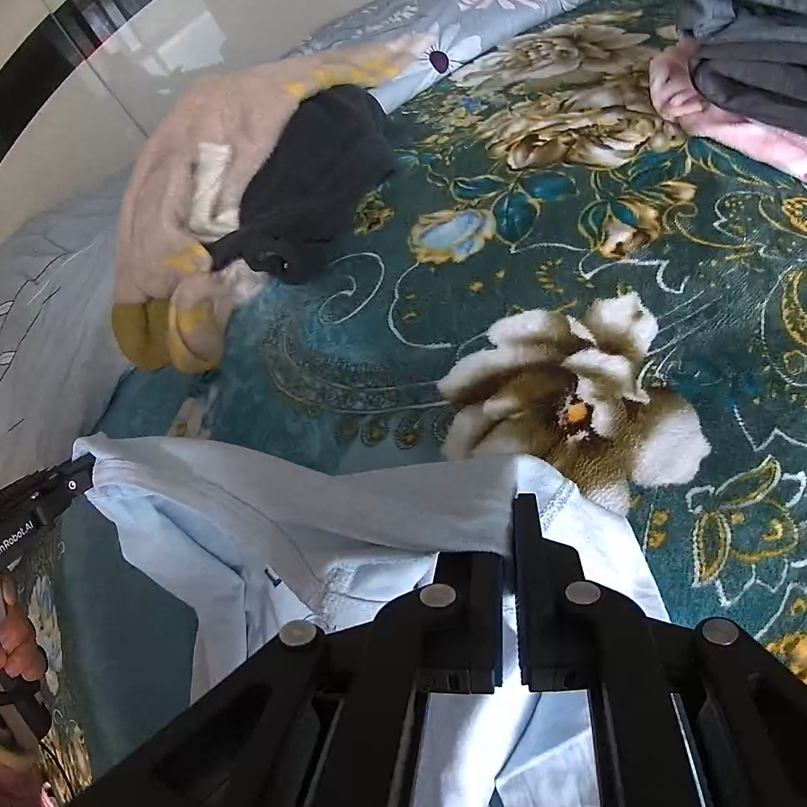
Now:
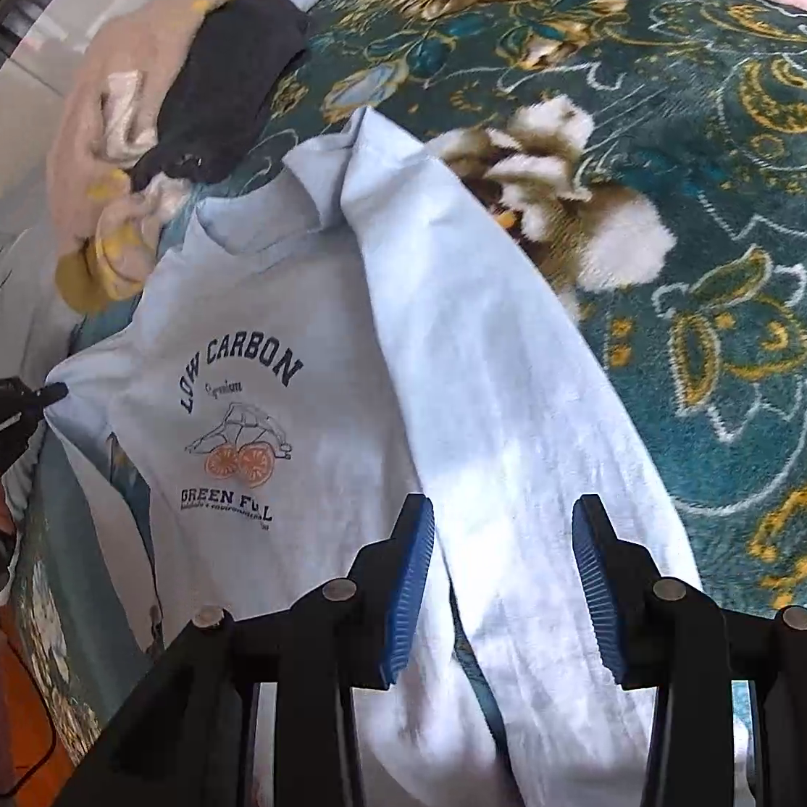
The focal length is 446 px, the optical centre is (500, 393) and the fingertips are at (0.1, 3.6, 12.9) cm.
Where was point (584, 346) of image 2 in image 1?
[629, 534]
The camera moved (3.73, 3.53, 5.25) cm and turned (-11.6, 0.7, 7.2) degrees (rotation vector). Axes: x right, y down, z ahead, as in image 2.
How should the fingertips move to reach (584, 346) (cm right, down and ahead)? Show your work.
In image 1: (629, 534)
Lens distortion: too large to triangulate
Depth by eye ≈ 16.4 cm
Right of the camera = (x - centre x) * depth / focal length = (584 - 500) * 16.4 / 446 = 3.1 cm
Down from the camera = (y - centre y) * depth / focal length = (346 - 393) * 16.4 / 446 = -1.7 cm
From the fingertips = (right, down, depth) - fingertips = (3.1, -1.7, 16.4) - (0.1, 3.6, 12.9) = (3.0, -5.3, 3.5) cm
Between the fingers? no
